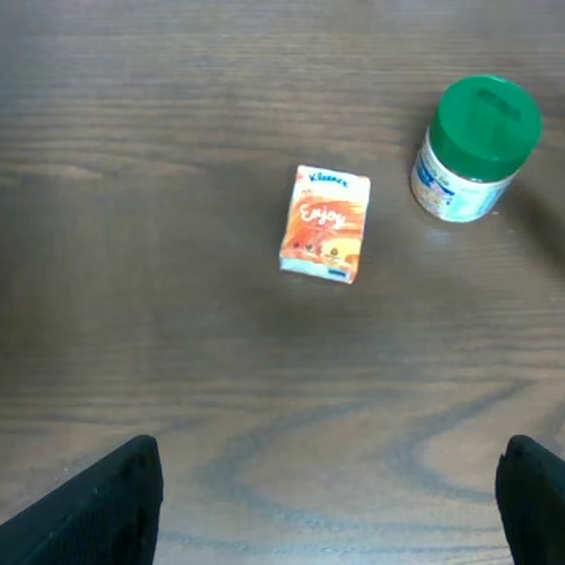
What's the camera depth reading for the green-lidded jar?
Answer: 30.9 cm
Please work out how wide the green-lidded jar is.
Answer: 6.0 cm
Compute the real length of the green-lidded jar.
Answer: 9.7 cm
